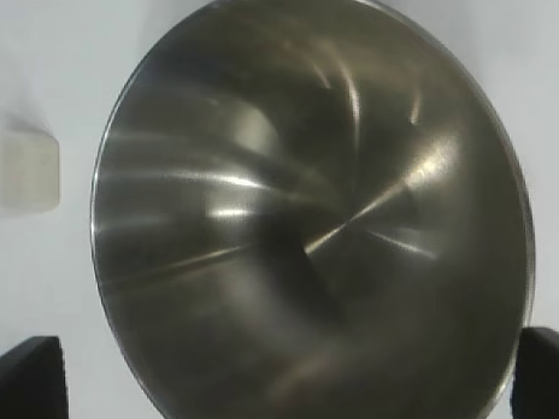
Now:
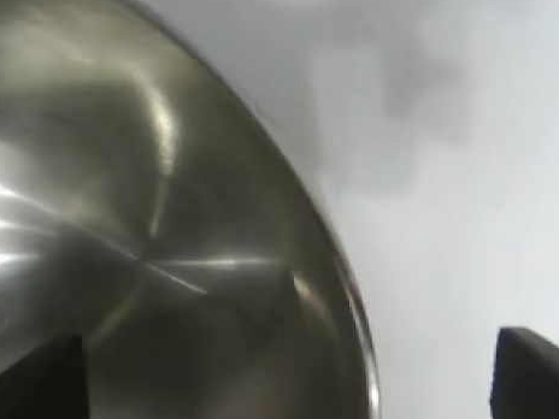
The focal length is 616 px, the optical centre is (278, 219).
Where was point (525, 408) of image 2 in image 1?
on the gripper
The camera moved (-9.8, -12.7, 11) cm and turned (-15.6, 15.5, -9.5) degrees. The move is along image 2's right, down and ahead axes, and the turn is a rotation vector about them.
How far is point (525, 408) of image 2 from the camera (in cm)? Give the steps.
In image 1: it moves with the camera, so can't triangulate
Depth by eye ≈ 10.8 cm
